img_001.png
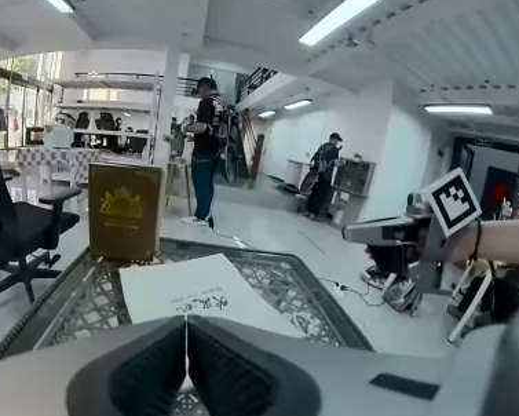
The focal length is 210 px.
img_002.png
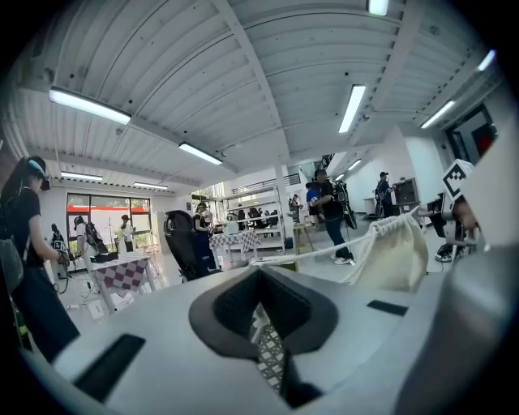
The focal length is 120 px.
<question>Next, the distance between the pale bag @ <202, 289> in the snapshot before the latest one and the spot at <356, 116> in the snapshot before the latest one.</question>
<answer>4.97 m</answer>
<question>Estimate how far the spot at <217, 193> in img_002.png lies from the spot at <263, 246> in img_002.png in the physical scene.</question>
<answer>2.98 m</answer>
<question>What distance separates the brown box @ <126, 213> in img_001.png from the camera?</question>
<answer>0.37 m</answer>
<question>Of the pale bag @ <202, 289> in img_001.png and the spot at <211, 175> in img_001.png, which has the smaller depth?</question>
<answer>the pale bag @ <202, 289> in img_001.png</answer>
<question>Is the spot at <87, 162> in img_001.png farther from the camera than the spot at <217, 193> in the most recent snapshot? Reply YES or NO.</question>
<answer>NO</answer>
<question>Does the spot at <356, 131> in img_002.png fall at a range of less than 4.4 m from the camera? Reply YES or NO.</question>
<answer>YES</answer>
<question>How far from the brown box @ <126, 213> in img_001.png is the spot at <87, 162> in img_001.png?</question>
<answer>2.13 m</answer>
